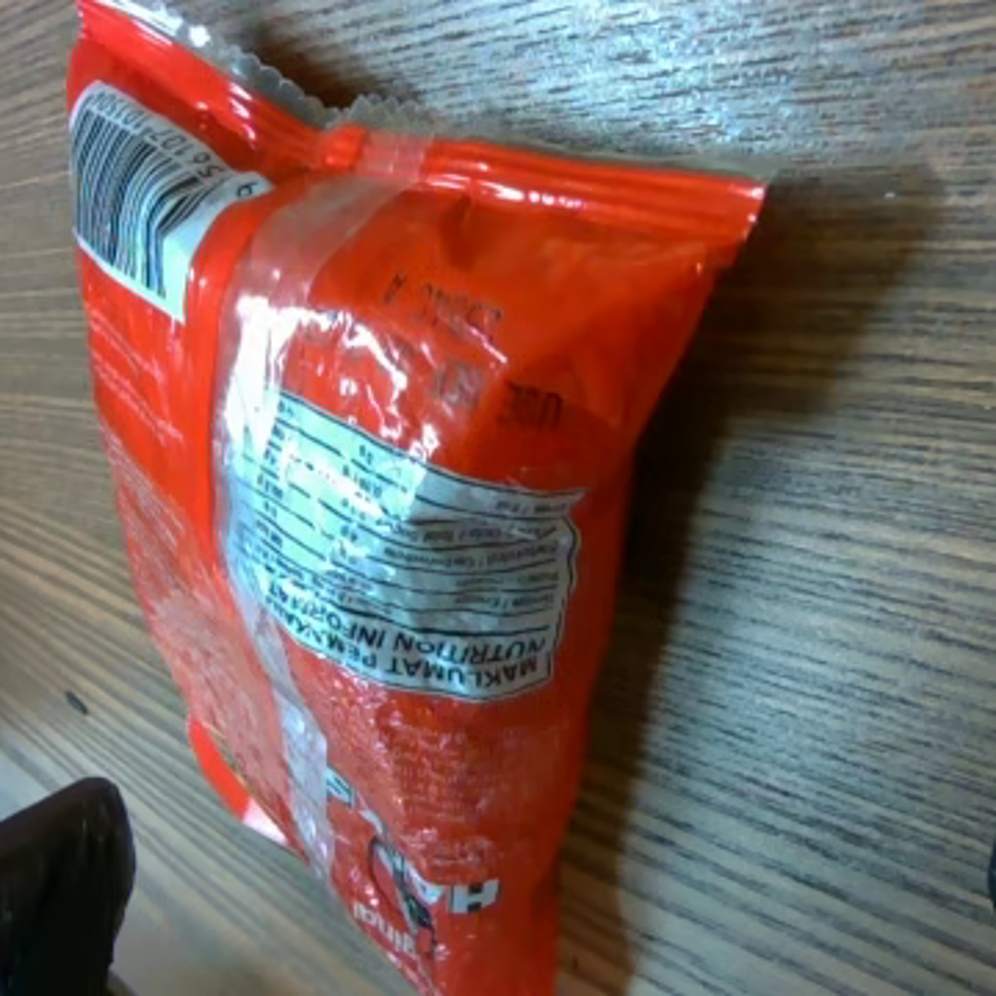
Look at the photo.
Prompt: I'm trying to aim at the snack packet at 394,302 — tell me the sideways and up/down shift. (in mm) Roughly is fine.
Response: 16 millimeters to the left; 52 millimeters up

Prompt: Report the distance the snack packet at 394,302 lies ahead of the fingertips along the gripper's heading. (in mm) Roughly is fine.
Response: 13 millimeters

